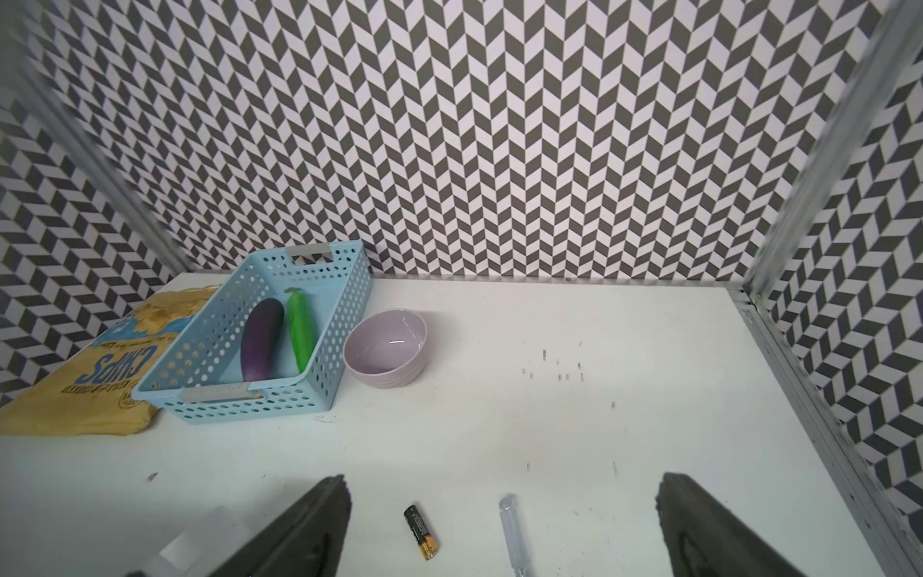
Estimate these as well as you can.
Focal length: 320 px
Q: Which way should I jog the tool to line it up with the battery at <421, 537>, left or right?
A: For the battery at <421, 537>, it's left.
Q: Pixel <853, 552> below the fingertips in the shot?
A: Yes.
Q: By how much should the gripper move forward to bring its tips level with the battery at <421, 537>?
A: 0.124m from the fingertips.
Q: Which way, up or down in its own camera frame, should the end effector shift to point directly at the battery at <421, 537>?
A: Direction: down.
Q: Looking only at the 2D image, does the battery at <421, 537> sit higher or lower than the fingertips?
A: The battery at <421, 537> is lower in the 2D image.
